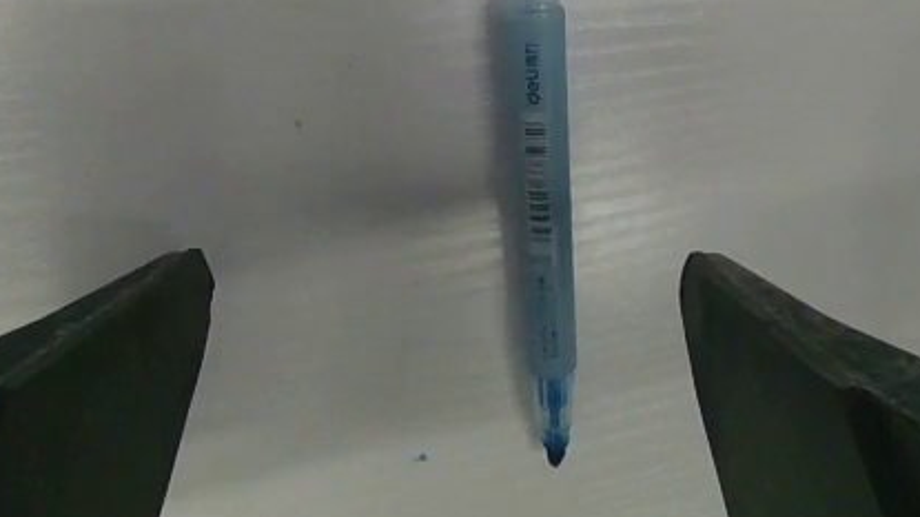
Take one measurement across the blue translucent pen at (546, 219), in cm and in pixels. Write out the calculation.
Real size ≈ 1.2 cm
Opposite edges: (513, 222), (571, 218)
Apparent size = √((571 − 513)² + (222 − 218)²) = 58 px
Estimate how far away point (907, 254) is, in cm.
20.3
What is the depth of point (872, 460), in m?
0.080
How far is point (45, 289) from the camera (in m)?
0.154
